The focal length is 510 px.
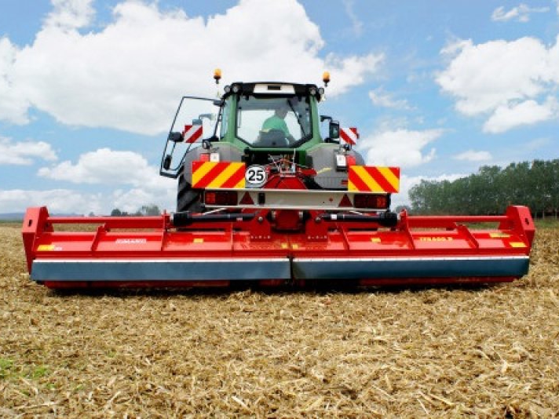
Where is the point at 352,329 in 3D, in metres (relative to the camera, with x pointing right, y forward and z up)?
(0.52, 3.71, -0.86)

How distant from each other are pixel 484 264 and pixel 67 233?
14.1 ft

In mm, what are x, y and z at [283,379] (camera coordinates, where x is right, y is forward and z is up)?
(23, 2695, -892)

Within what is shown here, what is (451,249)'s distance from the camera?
5337mm

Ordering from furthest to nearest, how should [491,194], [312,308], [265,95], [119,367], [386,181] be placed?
[491,194] → [265,95] → [386,181] → [312,308] → [119,367]

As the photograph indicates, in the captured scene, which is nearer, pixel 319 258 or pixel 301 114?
pixel 319 258

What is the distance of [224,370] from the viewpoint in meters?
2.81

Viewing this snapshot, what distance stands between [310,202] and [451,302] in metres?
1.62

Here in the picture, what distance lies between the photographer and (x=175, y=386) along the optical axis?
2636 millimetres

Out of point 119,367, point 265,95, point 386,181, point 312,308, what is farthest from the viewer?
point 265,95

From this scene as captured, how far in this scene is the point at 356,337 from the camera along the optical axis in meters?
3.50

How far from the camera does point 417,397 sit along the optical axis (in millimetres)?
2489

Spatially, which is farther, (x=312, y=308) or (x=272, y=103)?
(x=272, y=103)

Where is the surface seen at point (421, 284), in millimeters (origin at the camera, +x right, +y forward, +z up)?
(1518, 5466, -798)

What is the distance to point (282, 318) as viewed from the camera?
13.3ft

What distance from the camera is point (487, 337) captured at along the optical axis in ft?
11.4

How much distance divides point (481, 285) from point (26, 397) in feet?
15.4

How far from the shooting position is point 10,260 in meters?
8.23

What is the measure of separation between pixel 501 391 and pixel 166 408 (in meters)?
1.65

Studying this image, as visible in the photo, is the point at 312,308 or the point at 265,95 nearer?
the point at 312,308

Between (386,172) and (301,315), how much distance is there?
1.89 m

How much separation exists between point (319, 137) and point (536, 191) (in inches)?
2702

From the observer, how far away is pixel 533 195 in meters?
67.0
